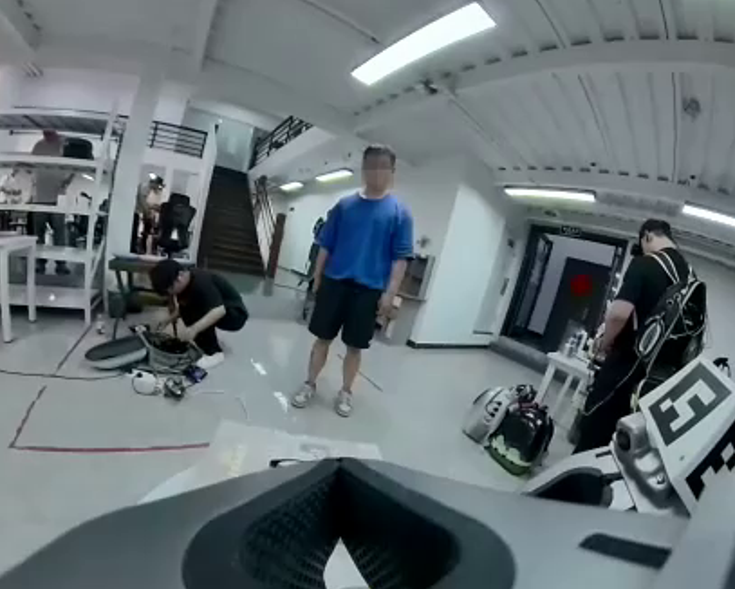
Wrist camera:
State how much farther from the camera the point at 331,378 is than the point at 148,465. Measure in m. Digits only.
1.37
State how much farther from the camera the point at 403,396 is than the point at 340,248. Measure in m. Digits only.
0.62
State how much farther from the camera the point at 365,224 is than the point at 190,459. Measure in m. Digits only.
0.60
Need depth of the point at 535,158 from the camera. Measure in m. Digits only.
3.11
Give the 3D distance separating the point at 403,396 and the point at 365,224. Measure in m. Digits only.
1.46
